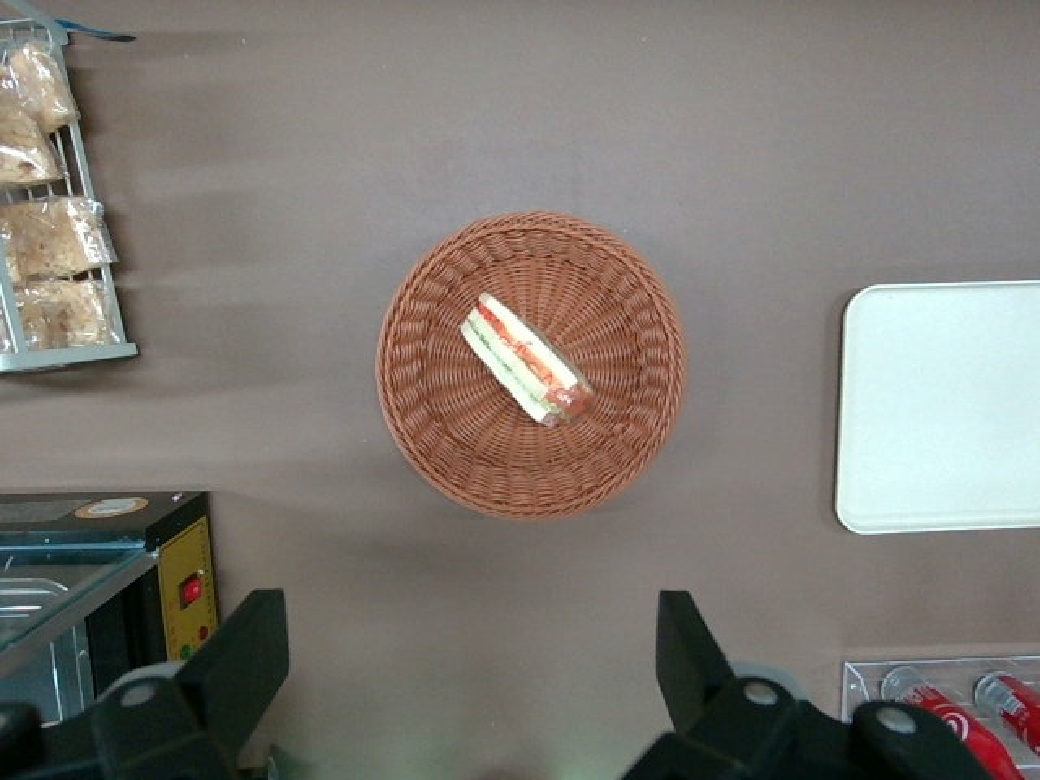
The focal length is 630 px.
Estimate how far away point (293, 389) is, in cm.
62.6
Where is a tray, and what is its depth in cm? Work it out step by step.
Position in the image: (940, 408)
Opposite edges: (937, 283), (937, 530)
Size in pixels = 530 - 283 = 247 px
Real size ~ 25.4 cm
Distance from the camera = focal length * real size / size in pixels = 630 * 25.4 / 247 = 64.8 cm
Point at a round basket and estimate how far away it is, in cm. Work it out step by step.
Position in the image: (533, 364)
Opposite edges: (423, 474), (639, 258)
Size in pixels = sqrt((639 - 423)**2 + (474 - 258)**2) = 305 px
Real size ~ 27.4 cm
Distance from the camera = focal length * real size / size in pixels = 630 * 27.4 / 305 = 56.6 cm
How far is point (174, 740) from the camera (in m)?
0.086
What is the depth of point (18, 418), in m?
0.621
